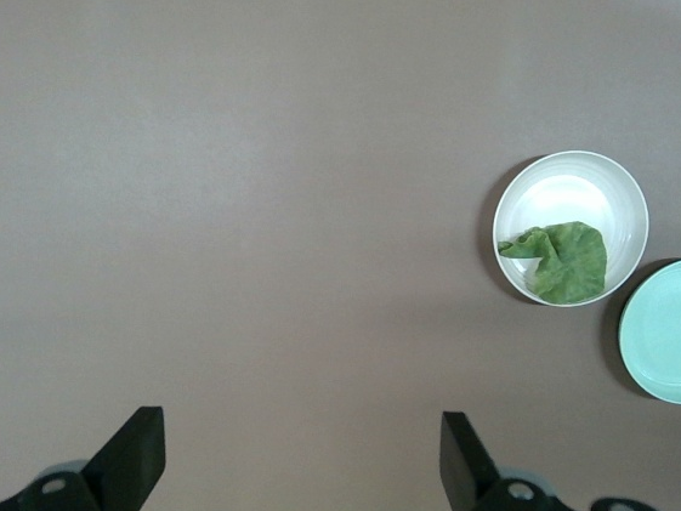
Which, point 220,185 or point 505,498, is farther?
point 220,185

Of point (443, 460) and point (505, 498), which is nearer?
point (505, 498)

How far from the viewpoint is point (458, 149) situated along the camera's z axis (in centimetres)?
60.7

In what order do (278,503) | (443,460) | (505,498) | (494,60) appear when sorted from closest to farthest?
(505,498) → (443,460) → (494,60) → (278,503)

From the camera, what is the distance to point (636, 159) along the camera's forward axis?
0.614m

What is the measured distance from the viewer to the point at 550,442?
0.658m

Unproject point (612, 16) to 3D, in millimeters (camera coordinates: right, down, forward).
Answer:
(341, -300, 591)

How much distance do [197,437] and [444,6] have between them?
65.4cm

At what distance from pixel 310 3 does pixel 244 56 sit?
0.343 ft

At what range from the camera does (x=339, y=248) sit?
618 mm

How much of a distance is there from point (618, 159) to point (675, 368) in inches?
11.67

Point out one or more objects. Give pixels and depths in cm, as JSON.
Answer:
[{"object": "lettuce", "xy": [566, 262], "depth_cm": 60.6}, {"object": "cream-white plate", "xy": [572, 188], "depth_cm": 61.1}]

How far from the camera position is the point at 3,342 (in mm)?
622

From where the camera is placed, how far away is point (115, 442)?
0.420 feet

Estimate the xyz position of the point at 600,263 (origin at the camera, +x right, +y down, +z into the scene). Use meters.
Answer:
(0.334, 0.011, 0.607)

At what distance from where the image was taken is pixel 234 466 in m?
0.651

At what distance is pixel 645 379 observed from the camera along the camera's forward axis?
637 millimetres

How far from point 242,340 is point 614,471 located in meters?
0.556
